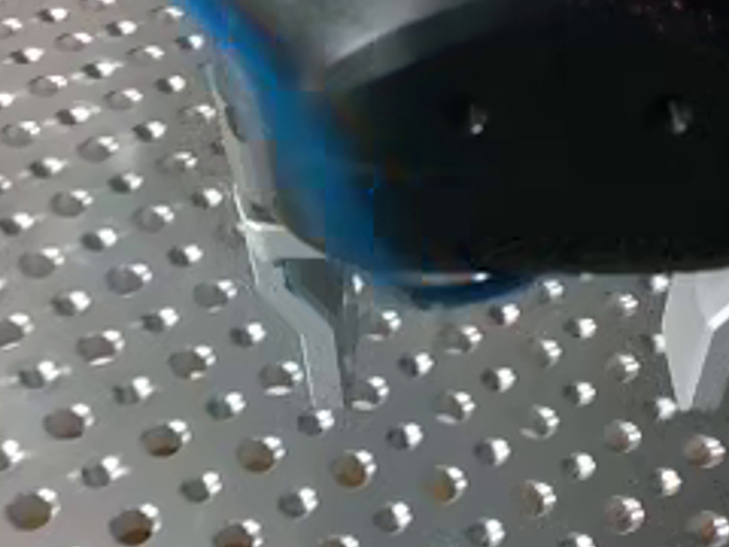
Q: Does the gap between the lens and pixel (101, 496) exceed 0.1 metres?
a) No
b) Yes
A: b
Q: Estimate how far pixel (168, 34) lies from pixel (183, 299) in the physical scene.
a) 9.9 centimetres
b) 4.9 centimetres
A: a
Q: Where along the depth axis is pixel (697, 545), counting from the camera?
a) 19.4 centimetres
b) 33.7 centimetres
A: a
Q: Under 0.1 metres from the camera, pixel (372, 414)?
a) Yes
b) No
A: b
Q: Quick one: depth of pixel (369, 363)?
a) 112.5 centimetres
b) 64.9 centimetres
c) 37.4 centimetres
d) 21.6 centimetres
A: d
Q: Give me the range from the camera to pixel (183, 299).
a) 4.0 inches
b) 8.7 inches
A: b
